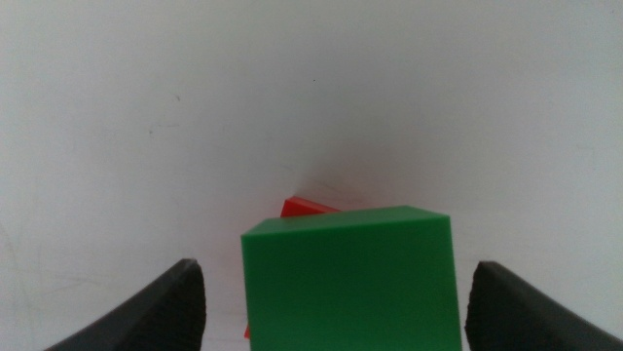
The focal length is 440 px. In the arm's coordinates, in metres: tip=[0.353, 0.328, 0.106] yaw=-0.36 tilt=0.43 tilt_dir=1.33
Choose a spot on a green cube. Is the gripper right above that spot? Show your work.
Green cube: at (351, 283)
Where the gripper would land: (336, 292)
Gap right in the picture ≈ 0.004 m
Gap up in the picture ≈ 0.004 m
Picture right, in the arm's axes = (cos(yaw), sin(yaw)) = (cos(-0.36), sin(-0.36)) = (0.936, -0.352)
Picture up, in the arm's axes = (-sin(yaw), cos(yaw)) = (0.352, 0.936)
Move = gap right · picture right + gap up · picture up = 0.004 · (0.936, -0.352) + 0.004 · (0.352, 0.936) = (0.005, 0.002) m
Goal = tip + move = (0.353, 0.328) + (0.005, 0.002) = (0.358, 0.330) m
Distance to move = √(0.005² + 0.002²) = 0.005 m
Lined up (within 0.02 m)? 0.005 < 0.02, so yes
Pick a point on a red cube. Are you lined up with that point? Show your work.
Red cube: at (311, 207)
Where the gripper would land: (336, 292)
Gap right in the picture ≈ -0.012 m
Gap up in the picture ≈ 0.022 m
Picture right, in the arm's axes = (cos(yaw), sin(yaw)) = (cos(-0.36), sin(-0.36)) = (0.936, -0.352)
Picture up, in the arm's axes = (-sin(yaw), cos(yaw)) = (0.352, 0.936)
Move = gap right · picture right + gap up · picture up = -0.012 · (0.936, -0.352) + 0.022 · (0.352, 0.936) = (-0.003, 0.025) m
Goal = tip + move = (0.353, 0.328) + (-0.003, 0.025) = (0.350, 0.353) m
Distance to move = √((-0.003)² + 0.025²) = 0.025 m
Lined up (within 0.02 m)? 0.025 ≥ 0.02, so no
